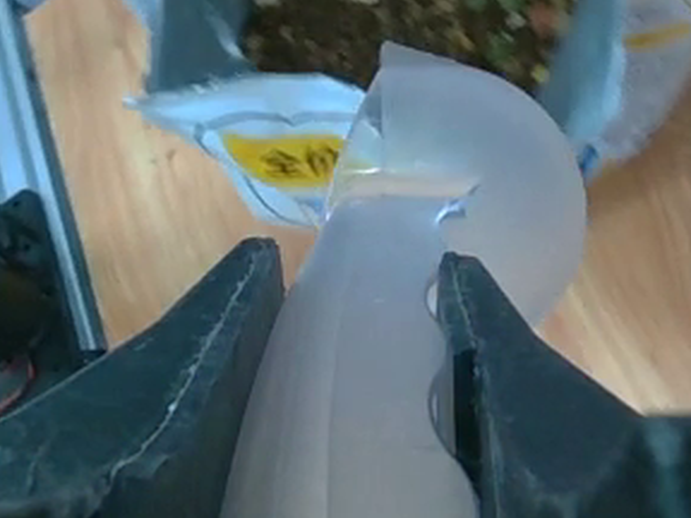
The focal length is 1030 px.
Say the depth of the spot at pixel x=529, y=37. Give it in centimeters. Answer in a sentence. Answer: From the lens, the spot at pixel x=529, y=37 is about 47.6 centimeters away.
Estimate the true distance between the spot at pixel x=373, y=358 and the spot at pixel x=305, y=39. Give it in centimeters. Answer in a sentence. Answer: As the crow flies, the spot at pixel x=373, y=358 to the spot at pixel x=305, y=39 is 37.5 centimeters.
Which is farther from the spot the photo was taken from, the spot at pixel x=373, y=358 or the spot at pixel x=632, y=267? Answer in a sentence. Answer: Between the spot at pixel x=373, y=358 and the spot at pixel x=632, y=267, the object deeper in the scene is the spot at pixel x=632, y=267.
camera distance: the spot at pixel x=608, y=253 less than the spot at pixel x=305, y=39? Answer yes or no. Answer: no
